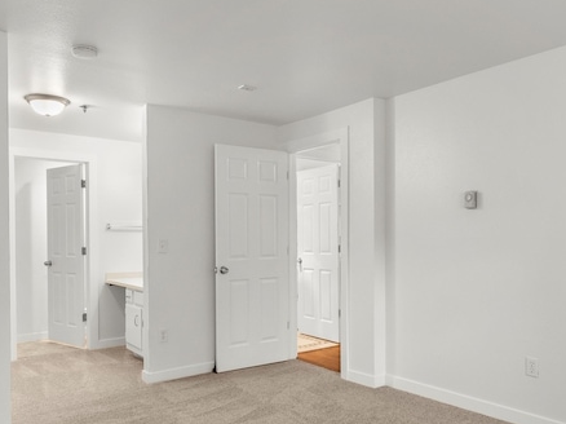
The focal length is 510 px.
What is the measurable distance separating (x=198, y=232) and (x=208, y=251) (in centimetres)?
20

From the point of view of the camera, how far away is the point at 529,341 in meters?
3.19

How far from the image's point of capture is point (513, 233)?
3321mm

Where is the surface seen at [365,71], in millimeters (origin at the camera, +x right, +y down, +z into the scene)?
(559, -949, 3546)

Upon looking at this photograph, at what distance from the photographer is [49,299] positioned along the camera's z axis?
5.92 m

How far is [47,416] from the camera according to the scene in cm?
339

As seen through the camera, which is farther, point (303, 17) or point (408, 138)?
point (408, 138)

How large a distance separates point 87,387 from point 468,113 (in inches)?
143

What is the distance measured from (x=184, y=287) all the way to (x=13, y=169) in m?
2.63

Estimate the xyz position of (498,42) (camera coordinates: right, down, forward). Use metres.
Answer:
(1.26, -0.99, 3.05)

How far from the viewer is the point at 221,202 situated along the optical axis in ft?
15.1

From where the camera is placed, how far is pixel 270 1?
8.24ft

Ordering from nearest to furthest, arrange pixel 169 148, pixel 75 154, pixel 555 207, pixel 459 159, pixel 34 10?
pixel 34 10, pixel 555 207, pixel 459 159, pixel 169 148, pixel 75 154

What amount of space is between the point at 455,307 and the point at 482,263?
1.27ft

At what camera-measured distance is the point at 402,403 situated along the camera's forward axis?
3616 mm

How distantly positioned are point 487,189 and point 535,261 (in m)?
0.59

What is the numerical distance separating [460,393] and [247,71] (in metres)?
2.71

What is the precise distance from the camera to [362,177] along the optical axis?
424cm

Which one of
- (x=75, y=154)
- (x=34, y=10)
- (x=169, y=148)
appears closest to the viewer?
(x=34, y=10)

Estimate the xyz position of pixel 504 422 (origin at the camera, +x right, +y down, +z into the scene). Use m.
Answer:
(1.45, 1.38, 3.24)

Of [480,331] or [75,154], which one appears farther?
[75,154]

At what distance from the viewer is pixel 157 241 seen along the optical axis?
170 inches
